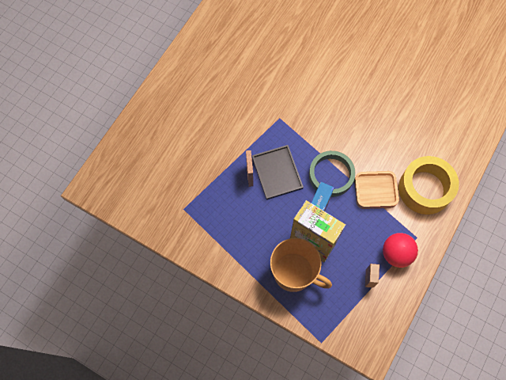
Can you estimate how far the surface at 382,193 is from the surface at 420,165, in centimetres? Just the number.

9.5

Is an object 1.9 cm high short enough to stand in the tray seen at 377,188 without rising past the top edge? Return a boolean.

False

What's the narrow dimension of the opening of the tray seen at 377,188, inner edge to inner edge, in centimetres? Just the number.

6.5

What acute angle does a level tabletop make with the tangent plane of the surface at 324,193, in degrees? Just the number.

0

